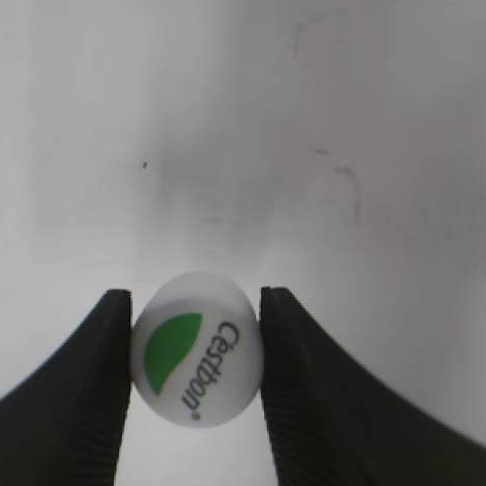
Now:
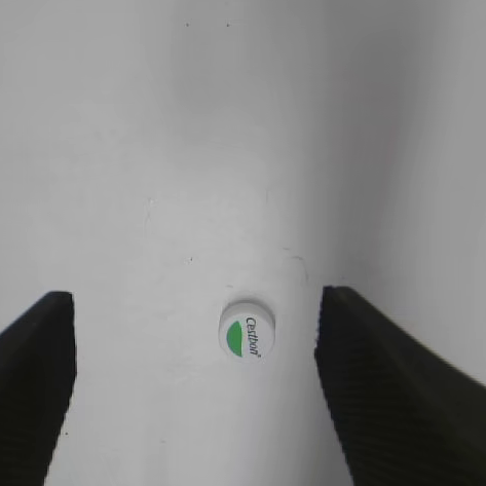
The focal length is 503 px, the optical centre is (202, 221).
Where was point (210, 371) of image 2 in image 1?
hidden
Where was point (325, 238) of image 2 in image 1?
[395, 113]
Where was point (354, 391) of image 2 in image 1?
on the gripper
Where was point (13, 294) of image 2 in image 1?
out of view
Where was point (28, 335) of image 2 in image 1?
on the gripper
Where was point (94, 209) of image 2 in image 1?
out of view
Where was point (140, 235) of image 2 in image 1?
[40, 99]
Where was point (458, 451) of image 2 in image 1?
on the gripper
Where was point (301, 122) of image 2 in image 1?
out of view
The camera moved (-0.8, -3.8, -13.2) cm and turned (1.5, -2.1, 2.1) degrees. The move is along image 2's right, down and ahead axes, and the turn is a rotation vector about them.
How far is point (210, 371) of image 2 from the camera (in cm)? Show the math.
Match in image 1: hidden, so can't triangulate
Depth by eye ≈ 29.8 cm
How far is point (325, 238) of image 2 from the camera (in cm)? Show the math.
Match in image 1: (395, 113)
Lens distortion: small
With the camera's turn undone = (395, 113) rotated by (-1.5, 2.1, -2.1) degrees = (411, 118)
Shift in y = 118 - 238 = -120 px
Pixels from centre = 118 - 221 = -103 px
Depth = (focal length × move down - pixels from centre × move ahead) / shift = (503 × (-3.8) - (-103) × (-13.2)) / (-120) = (-1911.4 - 1359.6) / (-120) = -3271 / (-120) = 27.3 cm
